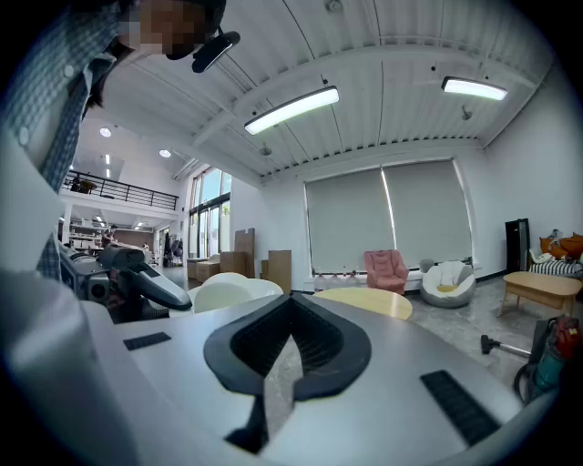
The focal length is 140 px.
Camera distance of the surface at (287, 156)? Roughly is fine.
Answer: Around 2.6 m.
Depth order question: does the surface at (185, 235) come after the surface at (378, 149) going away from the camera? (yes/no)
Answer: Yes.
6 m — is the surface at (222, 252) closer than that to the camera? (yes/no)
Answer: Yes.
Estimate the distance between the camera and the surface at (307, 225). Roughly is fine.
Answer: 2.9 m.
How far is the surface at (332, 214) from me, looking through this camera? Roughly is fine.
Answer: Maybe 2.8 m.
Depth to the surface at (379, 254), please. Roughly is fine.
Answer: About 2.2 m from the camera.
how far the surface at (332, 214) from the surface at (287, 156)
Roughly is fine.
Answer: Around 1.5 m.
